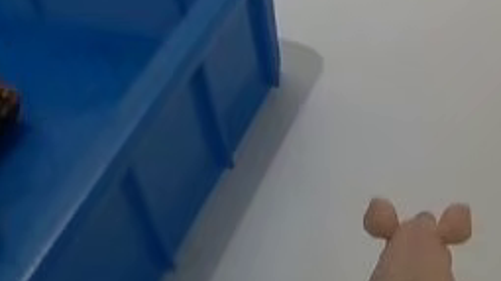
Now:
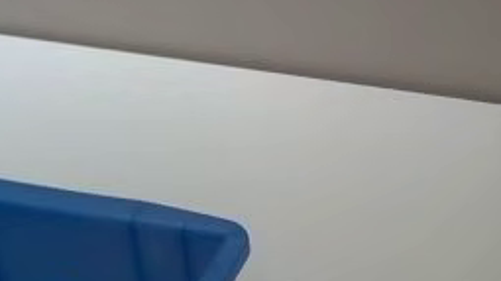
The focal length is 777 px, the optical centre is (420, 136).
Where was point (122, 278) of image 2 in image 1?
out of view
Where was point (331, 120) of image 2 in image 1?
out of view
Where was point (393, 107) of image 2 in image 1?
out of view
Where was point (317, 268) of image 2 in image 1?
out of view
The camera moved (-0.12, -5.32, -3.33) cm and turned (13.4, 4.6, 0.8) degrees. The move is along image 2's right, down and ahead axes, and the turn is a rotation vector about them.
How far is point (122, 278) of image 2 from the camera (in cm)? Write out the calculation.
Match in image 1: out of view, so can't triangulate
Depth ~ 34.2 cm
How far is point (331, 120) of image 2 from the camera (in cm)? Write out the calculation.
Match in image 1: out of view, so can't triangulate
Depth ~ 52.6 cm
